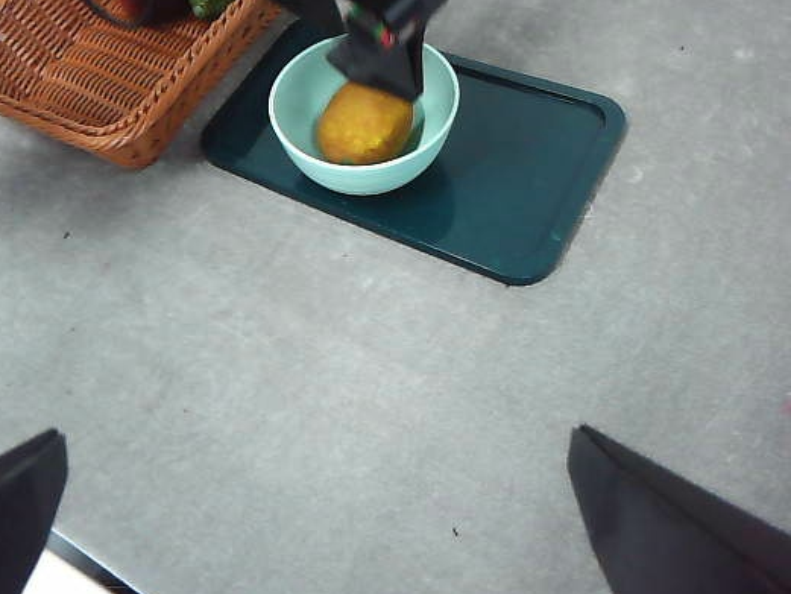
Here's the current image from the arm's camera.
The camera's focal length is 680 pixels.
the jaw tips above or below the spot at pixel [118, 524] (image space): Above.
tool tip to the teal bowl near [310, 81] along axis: 37.9 centimeters.
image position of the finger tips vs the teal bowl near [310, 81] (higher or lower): Lower.
